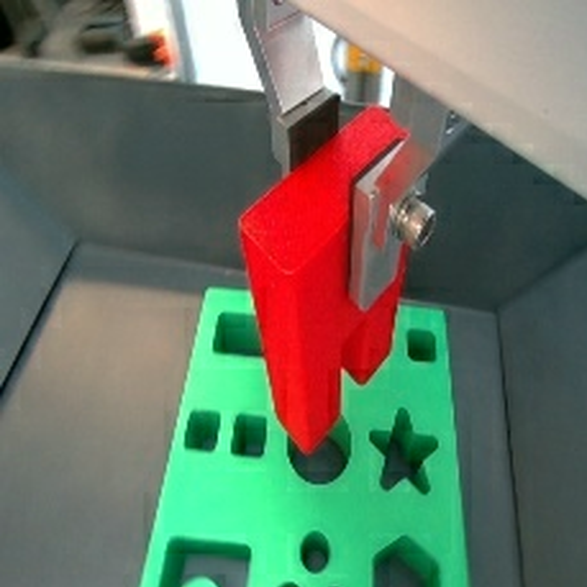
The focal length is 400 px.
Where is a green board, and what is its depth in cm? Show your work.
Pixel: (257, 544)
Edges: (167, 472), (457, 472)
Span in pixels = 457 - 167 = 290 px
True span ≈ 22.7 cm
Depth = focal length · true span / span in pixels = 400 · 22.7 / 290 = 31.3 cm
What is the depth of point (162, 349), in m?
0.414
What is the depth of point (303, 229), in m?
0.130
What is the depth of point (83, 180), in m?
0.424
